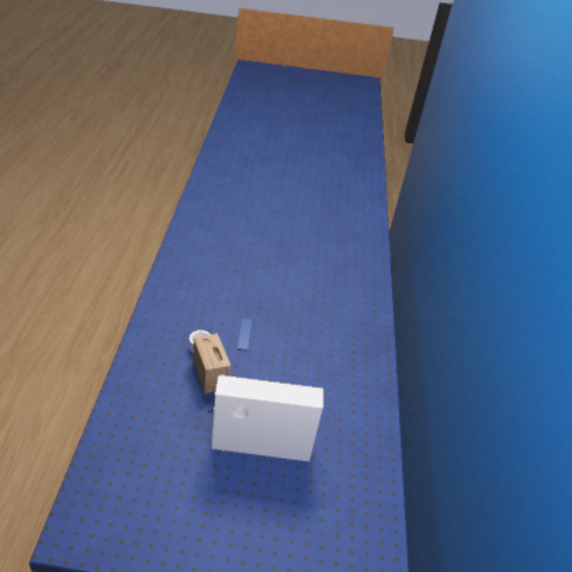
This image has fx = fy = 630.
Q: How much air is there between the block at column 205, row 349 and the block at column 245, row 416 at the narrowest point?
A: 7.9 cm
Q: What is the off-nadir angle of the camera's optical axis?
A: 51 degrees
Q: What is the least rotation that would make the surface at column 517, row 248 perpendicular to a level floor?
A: 0 degrees
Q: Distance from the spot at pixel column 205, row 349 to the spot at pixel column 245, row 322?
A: 16.1 cm
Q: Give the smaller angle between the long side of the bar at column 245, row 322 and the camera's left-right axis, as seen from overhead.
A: 87 degrees
